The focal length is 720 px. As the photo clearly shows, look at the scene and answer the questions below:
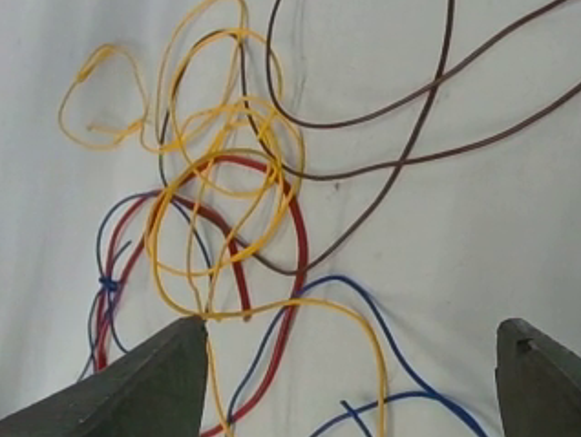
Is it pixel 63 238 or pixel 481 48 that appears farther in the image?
pixel 63 238

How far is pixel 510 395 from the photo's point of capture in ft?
0.434

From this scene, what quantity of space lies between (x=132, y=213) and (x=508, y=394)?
1.100 ft

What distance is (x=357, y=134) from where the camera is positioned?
0.289m

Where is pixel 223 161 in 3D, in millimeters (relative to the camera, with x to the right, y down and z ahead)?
(-33, -28, 365)

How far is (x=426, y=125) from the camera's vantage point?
10.18 inches

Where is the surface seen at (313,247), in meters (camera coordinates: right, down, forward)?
(0.010, 0.012, 0.300)

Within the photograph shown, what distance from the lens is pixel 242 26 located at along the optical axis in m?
0.368

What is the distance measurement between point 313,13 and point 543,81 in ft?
0.434

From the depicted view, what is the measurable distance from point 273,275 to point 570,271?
0.146 meters

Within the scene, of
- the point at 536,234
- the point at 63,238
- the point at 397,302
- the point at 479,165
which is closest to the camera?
the point at 536,234

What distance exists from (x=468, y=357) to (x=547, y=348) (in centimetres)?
11.8

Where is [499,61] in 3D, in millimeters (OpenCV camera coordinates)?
(70, -53, 236)

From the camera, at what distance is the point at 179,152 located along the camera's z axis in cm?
40.1

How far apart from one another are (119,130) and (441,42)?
267mm

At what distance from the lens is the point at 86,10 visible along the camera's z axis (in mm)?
546

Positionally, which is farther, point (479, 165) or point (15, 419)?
point (479, 165)

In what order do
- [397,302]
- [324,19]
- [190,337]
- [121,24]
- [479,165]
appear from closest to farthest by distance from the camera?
[190,337], [479,165], [397,302], [324,19], [121,24]

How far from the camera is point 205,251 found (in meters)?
0.365

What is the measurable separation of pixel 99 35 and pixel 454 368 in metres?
0.386

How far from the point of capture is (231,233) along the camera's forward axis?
0.333 metres

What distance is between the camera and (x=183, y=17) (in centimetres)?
42.2

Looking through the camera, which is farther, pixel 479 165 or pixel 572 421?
pixel 479 165
